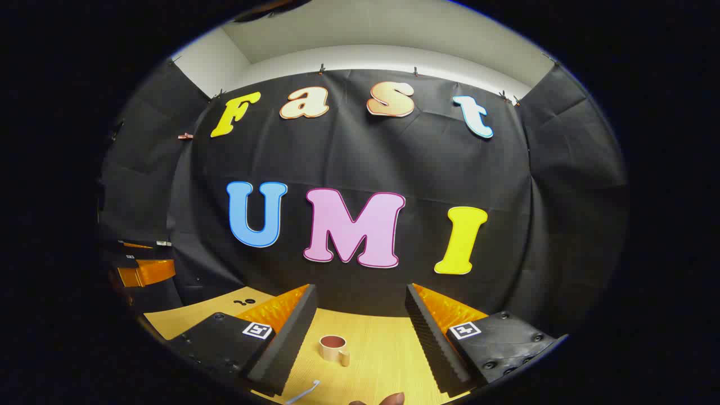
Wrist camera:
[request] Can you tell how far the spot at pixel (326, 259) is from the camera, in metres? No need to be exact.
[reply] The z-distance from the camera to the spot at pixel (326, 259) is 0.65 metres.
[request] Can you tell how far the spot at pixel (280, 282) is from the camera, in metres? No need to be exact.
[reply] The z-distance from the camera to the spot at pixel (280, 282) is 0.70 metres.
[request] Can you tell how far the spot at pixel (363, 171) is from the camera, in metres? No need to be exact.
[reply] The z-distance from the camera to the spot at pixel (363, 171) is 0.65 metres.
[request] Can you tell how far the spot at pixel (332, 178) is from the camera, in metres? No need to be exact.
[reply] The z-distance from the camera to the spot at pixel (332, 178) is 0.65 metres.
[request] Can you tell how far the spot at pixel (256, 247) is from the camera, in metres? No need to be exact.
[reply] The z-distance from the camera to the spot at pixel (256, 247) is 0.66 metres.
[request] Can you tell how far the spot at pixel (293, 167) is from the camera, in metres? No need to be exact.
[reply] The z-distance from the camera to the spot at pixel (293, 167) is 0.66 metres.
